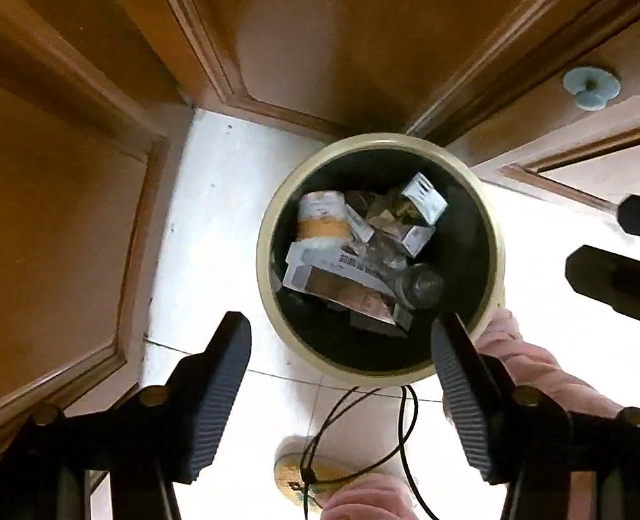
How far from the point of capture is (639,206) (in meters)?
0.150

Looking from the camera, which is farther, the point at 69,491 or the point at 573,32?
the point at 573,32

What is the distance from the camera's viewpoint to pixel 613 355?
1.860ft

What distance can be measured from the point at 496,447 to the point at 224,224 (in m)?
0.509

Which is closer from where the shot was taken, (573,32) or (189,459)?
(189,459)

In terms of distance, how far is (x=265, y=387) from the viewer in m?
0.545

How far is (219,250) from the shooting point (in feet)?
1.783

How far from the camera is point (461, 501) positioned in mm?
568

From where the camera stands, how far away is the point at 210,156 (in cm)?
53.1

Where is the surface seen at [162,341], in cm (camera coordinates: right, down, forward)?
(-23.2, 12.4, 54.5)

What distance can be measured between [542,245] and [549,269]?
0.139ft

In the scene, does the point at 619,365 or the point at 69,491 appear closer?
the point at 69,491

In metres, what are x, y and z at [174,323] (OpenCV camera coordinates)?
(-0.212, 0.096, 0.546)

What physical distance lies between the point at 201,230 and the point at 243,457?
349mm

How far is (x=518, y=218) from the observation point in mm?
536

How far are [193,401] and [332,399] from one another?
1.651 feet

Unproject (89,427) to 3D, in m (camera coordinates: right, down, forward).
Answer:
(-0.049, 0.037, 0.069)

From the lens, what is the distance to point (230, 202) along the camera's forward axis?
1.768ft

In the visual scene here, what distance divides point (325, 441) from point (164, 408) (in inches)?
21.29

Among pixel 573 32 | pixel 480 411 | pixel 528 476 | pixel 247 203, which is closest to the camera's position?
pixel 528 476

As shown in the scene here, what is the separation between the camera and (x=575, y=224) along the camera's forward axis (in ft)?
1.773

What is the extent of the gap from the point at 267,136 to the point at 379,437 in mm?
477

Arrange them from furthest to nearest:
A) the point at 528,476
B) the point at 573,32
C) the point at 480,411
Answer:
the point at 573,32 > the point at 480,411 > the point at 528,476
